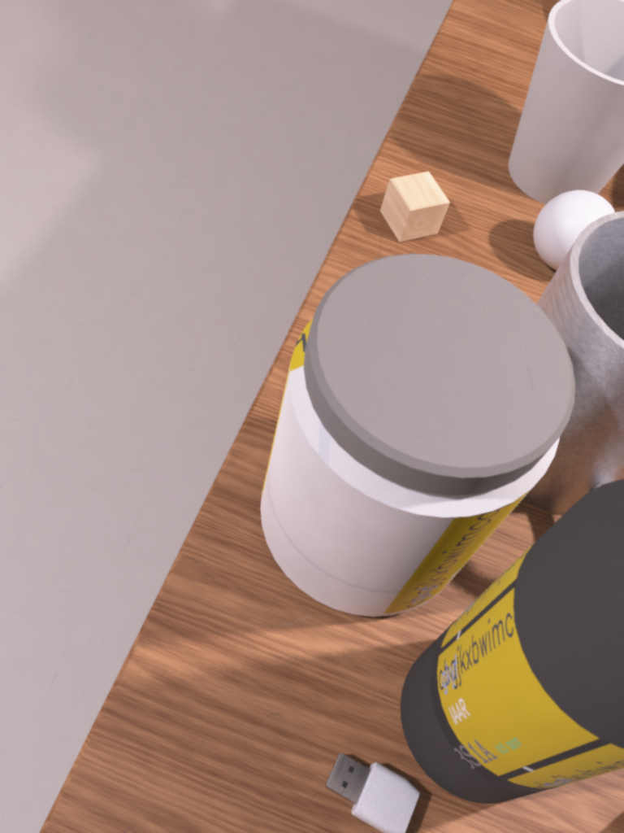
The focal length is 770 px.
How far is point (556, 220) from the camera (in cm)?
39.5
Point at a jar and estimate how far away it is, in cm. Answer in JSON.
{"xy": [409, 429], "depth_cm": 21.1}
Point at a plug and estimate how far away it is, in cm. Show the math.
Position in the image: (374, 793)
Opposite edges: (331, 769), (410, 815)
Apparent size = √((410 - 331)² + (815 - 769)²) = 91 px
Physical size ≈ 3.0 cm
Depth = focal length · physical size / apparent size = 770 · 3.0 / 91 = 25.4 cm
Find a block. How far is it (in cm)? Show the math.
Position in the image: (414, 206)
Opposite edges: (381, 213), (447, 198)
Apparent size = √((447 - 381)² + (213 - 198)²) = 68 px
Physical size ≈ 3.7 cm
Depth = focal length · physical size / apparent size = 770 · 3.7 / 68 = 41.9 cm
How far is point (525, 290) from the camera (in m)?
0.412
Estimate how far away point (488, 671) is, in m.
0.207
